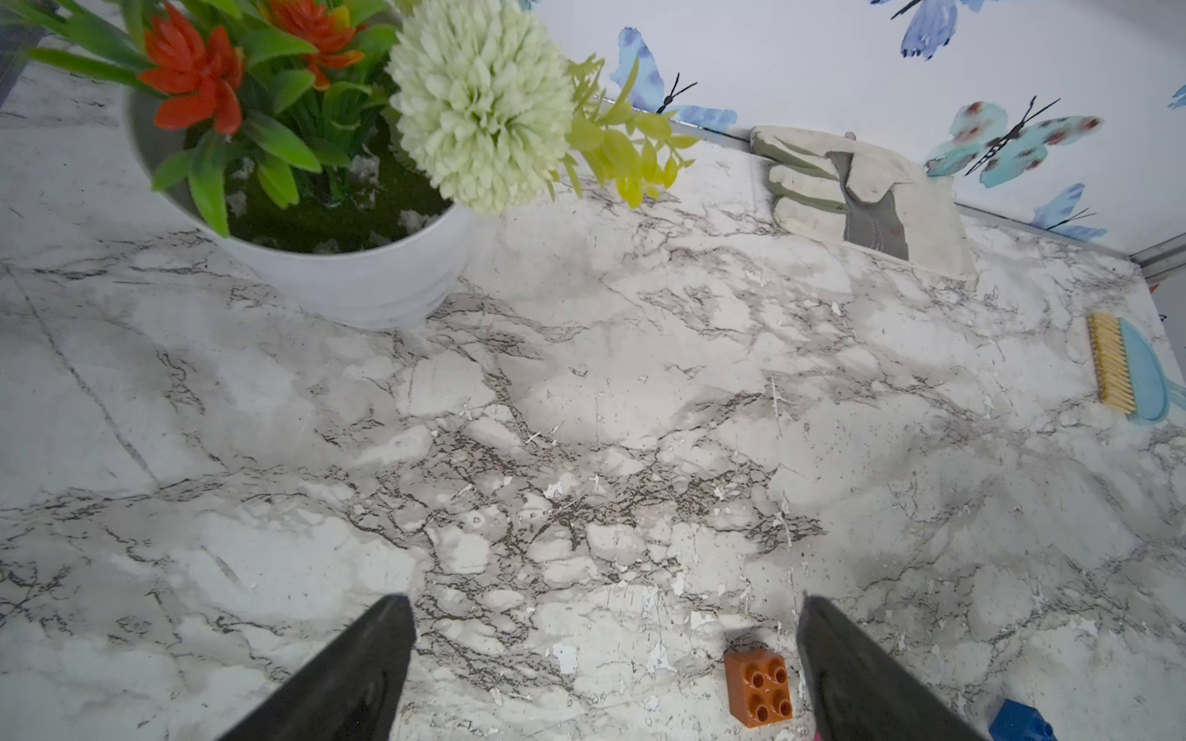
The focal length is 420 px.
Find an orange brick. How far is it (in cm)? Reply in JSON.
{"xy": [755, 672], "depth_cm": 25.2}
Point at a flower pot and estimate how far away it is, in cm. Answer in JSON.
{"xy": [372, 289], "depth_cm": 18.4}
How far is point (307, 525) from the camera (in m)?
0.231
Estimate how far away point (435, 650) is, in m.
0.231
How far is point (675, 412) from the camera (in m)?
0.310
